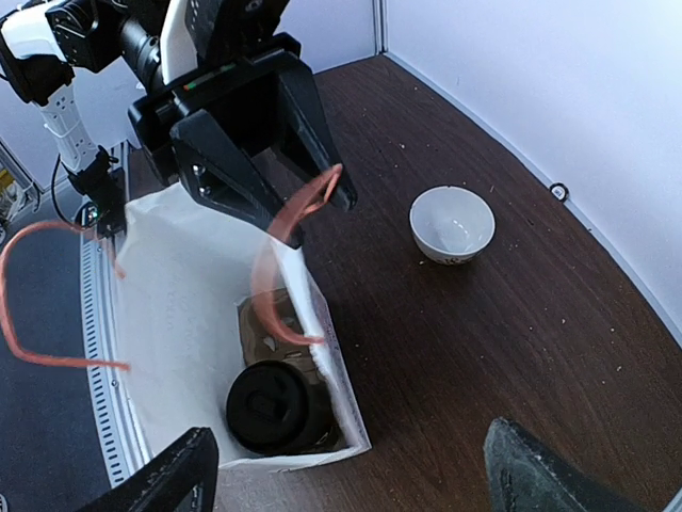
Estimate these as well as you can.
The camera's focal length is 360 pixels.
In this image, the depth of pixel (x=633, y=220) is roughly 44.9 centimeters.
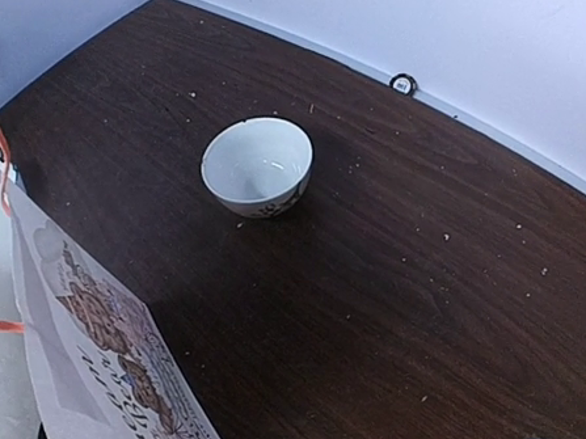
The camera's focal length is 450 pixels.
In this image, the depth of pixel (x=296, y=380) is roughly 38.9 centimeters.
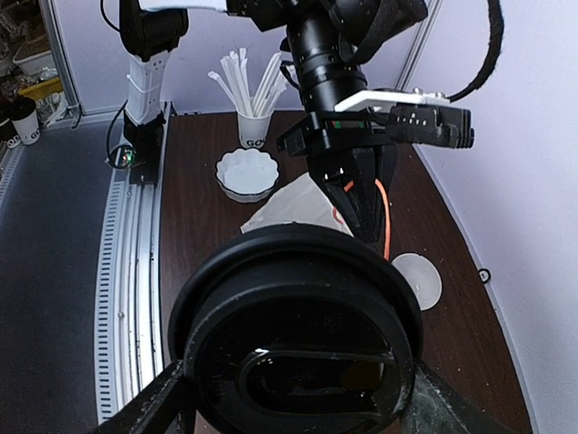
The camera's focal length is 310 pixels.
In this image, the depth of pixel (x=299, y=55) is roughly 23.8 centimeters.
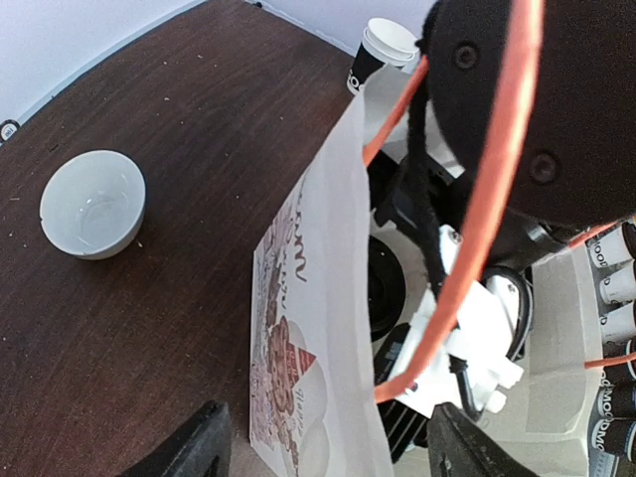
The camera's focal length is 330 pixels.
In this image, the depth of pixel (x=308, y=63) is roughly 52.9 centimeters.
